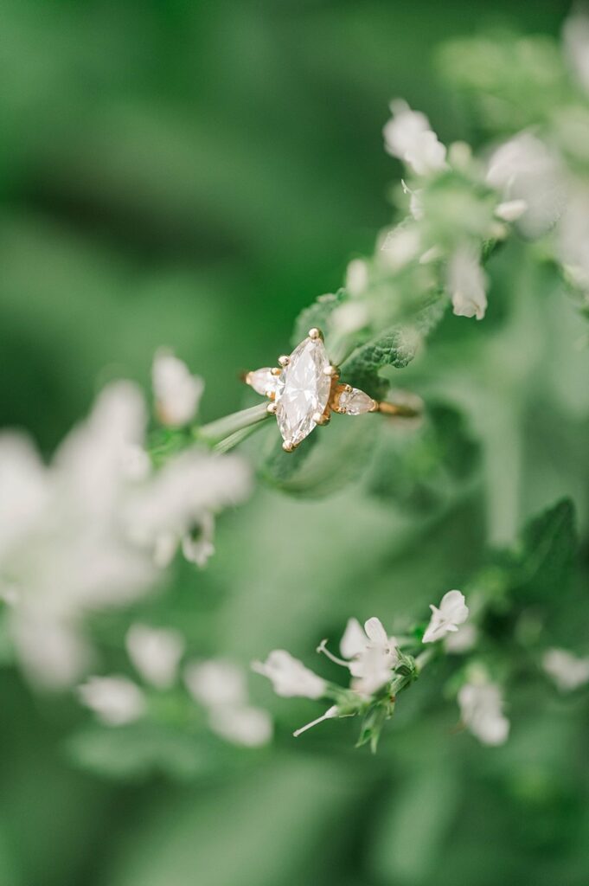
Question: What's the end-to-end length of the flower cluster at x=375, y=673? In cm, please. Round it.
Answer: 2 cm or so.

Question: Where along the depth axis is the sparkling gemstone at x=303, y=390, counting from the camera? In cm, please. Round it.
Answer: Around 13 cm.

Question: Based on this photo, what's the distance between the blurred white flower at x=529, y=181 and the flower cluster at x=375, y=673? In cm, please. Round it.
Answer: Approximately 4 cm.

